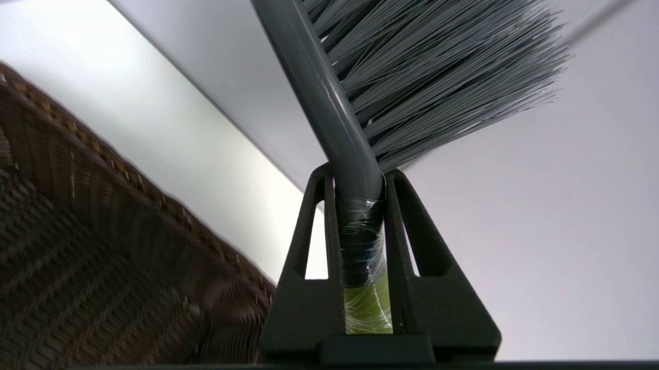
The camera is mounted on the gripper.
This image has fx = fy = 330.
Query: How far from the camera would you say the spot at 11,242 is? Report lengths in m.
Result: 0.256m.
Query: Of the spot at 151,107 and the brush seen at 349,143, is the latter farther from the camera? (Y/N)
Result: N.
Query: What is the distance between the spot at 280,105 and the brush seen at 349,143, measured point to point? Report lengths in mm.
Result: 261mm.
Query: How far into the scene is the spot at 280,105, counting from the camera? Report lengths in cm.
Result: 34.9cm.
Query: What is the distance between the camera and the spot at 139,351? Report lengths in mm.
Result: 266mm.
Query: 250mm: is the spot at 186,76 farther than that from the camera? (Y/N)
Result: Y.
